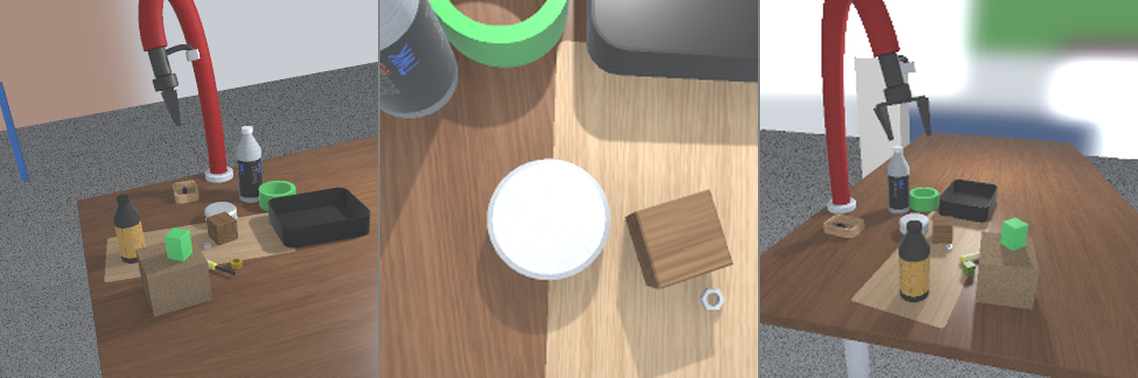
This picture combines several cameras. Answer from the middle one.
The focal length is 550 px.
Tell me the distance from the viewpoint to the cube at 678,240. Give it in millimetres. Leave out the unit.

370

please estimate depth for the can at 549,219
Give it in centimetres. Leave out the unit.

39.0

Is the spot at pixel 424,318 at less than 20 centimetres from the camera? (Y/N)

N.

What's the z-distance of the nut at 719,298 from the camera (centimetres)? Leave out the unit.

41.5

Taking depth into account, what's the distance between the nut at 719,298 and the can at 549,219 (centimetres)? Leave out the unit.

14.7

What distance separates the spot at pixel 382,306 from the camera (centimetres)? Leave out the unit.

41.3

